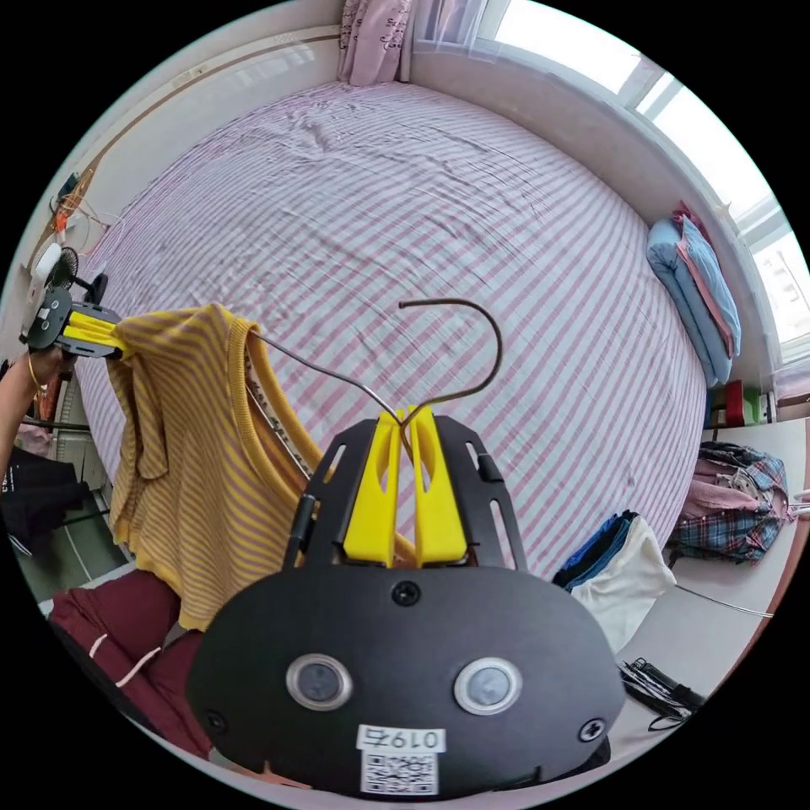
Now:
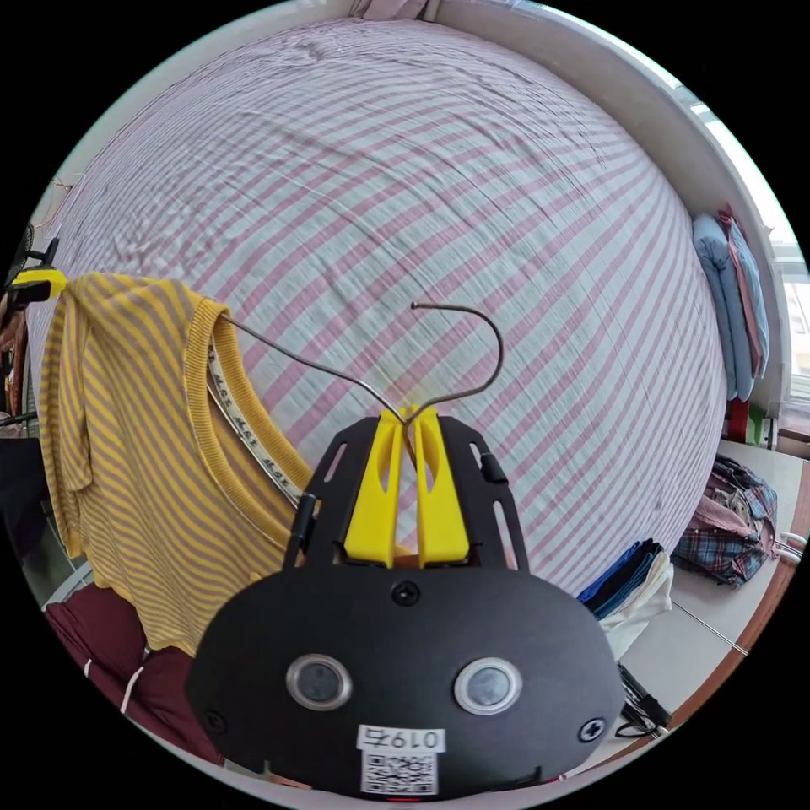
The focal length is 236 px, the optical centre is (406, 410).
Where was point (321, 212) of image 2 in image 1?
[351, 300]
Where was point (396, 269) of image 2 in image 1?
[395, 333]
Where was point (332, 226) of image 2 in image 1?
[358, 310]
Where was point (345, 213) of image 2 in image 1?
[365, 302]
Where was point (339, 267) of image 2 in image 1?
[365, 334]
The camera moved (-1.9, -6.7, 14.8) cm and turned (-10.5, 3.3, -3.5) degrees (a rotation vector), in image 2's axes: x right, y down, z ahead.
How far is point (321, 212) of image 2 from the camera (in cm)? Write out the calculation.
Same point in image 1: (351, 300)
Lens distortion: too large to triangulate
Depth ≈ 15.3 cm
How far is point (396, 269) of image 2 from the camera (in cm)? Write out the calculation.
Same point in image 1: (395, 333)
Lens distortion: too large to triangulate
Depth ≈ 16.5 cm
